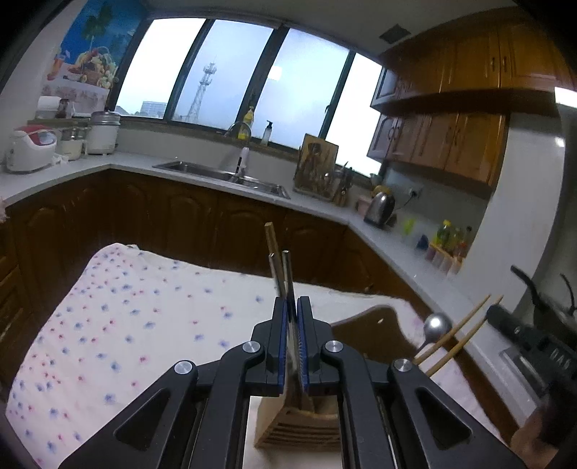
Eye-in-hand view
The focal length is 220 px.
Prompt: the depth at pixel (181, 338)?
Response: approximately 0.25 meters

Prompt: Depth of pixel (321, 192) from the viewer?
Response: approximately 1.54 meters

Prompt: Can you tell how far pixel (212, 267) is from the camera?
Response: approximately 1.17 meters

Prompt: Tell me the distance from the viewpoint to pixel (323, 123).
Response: approximately 1.68 meters

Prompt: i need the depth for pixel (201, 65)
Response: approximately 1.31 meters

